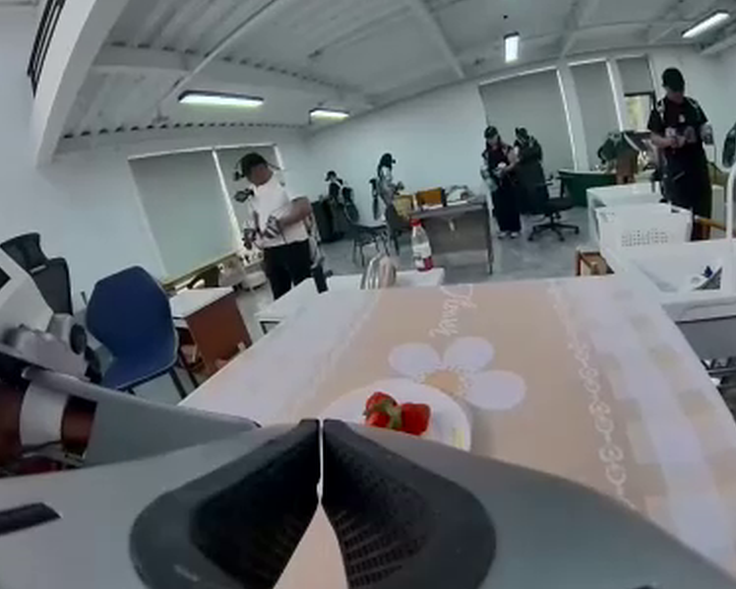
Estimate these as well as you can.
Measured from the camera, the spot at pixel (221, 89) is 278.0 centimeters away.
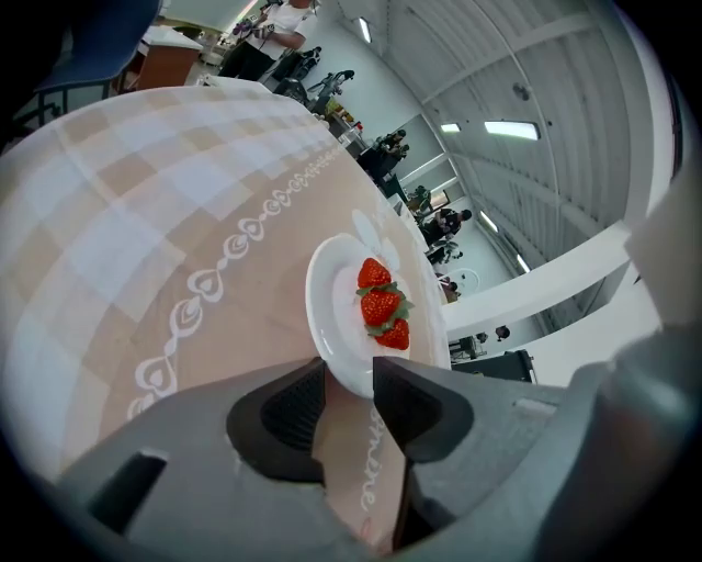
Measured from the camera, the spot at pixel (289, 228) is 13.1 centimeters away.
